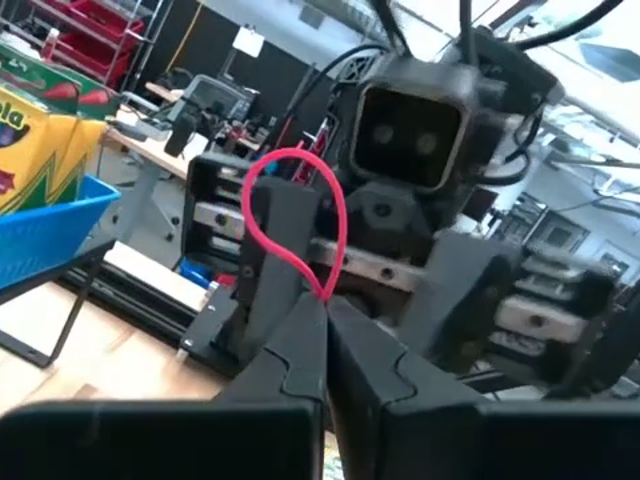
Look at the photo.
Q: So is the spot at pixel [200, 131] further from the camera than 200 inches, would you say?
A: no
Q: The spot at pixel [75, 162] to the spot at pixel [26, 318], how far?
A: Somewhere around 25.1 centimeters.
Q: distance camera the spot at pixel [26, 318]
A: 40.2 centimeters, roughly.
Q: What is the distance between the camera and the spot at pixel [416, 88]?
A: It's about 17.1 centimeters away.
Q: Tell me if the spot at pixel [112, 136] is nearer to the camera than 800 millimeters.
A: no
